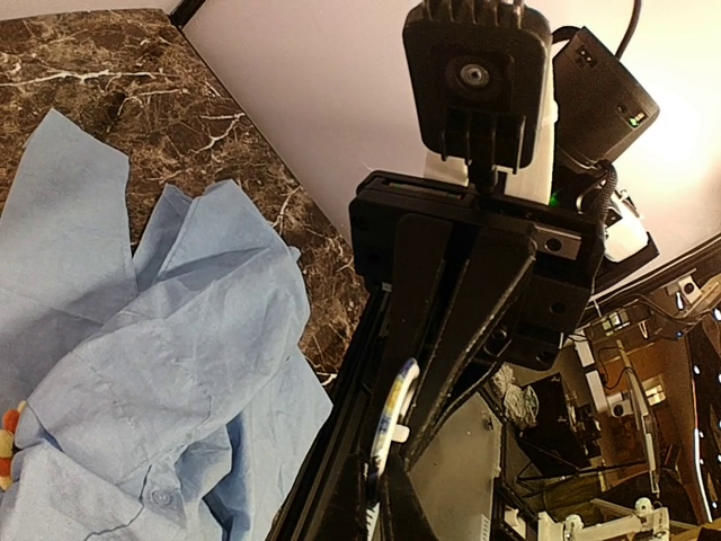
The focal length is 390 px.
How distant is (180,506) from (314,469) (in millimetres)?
265

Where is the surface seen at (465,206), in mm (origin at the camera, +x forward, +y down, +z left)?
(134, -22, -40)

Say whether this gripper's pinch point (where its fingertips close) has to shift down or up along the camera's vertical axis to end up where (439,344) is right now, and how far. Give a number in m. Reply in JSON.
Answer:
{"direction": "up", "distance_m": 0.032}

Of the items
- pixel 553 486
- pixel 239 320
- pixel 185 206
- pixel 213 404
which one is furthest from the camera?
pixel 553 486

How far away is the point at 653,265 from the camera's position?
2.117 ft

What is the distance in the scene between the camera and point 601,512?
2.32 m

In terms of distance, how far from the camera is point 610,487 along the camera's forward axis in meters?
2.77

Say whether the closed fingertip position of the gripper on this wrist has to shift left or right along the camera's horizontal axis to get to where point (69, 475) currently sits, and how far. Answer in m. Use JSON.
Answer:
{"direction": "left", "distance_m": 0.143}

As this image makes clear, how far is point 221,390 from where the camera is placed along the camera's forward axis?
27.8cm

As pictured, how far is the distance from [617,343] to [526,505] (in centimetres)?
49.0

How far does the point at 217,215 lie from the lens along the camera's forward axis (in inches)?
15.20

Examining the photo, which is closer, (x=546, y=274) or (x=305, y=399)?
(x=546, y=274)

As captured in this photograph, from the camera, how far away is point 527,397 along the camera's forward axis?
3472mm

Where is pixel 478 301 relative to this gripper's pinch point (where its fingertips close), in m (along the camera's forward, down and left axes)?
(0.019, -0.044, -0.035)

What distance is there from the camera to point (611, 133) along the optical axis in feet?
0.48

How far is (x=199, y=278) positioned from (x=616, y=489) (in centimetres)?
334.1

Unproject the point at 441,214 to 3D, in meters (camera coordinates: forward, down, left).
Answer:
(0.131, -0.019, -0.030)

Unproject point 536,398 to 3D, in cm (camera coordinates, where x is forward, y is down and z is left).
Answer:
(343.5, 129.7, -182.4)

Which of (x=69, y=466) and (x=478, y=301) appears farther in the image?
(x=69, y=466)

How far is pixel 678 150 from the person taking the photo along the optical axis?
1.720 ft

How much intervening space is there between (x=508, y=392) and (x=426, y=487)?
3.31 metres

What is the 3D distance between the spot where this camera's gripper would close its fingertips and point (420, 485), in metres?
0.58

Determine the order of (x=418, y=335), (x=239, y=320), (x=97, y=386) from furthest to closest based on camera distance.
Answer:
(x=239, y=320) > (x=97, y=386) > (x=418, y=335)

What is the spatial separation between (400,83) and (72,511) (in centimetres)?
70.4

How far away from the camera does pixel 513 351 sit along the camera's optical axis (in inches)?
6.03

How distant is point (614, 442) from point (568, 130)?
4.52 metres

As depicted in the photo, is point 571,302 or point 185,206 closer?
point 571,302
